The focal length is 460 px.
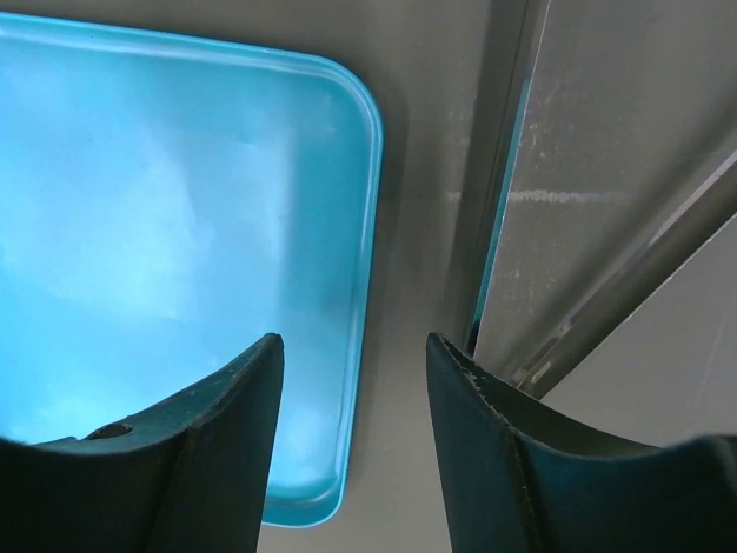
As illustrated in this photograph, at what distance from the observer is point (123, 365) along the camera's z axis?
183 millimetres

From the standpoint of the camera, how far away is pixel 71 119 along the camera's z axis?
5.79 inches

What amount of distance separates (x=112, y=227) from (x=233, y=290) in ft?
0.154

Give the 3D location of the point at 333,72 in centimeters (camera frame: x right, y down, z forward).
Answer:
(-1.0, -6.1, 13.7)

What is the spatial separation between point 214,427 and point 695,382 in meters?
0.176

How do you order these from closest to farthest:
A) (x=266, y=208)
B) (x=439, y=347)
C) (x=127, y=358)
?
(x=439, y=347) → (x=266, y=208) → (x=127, y=358)

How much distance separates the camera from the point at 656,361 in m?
0.168

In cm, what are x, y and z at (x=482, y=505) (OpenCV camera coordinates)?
(2.0, 4.0, 8.1)

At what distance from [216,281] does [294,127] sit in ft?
0.204

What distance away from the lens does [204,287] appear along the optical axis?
0.550ft

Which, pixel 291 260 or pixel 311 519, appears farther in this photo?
pixel 311 519

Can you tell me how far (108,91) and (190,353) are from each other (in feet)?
0.315

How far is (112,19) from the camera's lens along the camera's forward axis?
13.5cm

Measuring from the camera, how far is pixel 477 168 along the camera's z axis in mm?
146

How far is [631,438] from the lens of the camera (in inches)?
7.18

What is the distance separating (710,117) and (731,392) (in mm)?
104

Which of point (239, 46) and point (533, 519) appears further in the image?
point (239, 46)

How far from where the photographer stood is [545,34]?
0.130m

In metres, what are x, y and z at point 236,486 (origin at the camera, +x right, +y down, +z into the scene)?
(-0.026, 0.041, 0.088)

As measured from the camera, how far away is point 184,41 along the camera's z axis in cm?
13.6

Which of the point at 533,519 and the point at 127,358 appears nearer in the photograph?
the point at 533,519

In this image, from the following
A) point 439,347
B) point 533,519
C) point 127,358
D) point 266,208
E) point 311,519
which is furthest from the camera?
point 311,519

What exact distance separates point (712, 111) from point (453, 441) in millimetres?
123
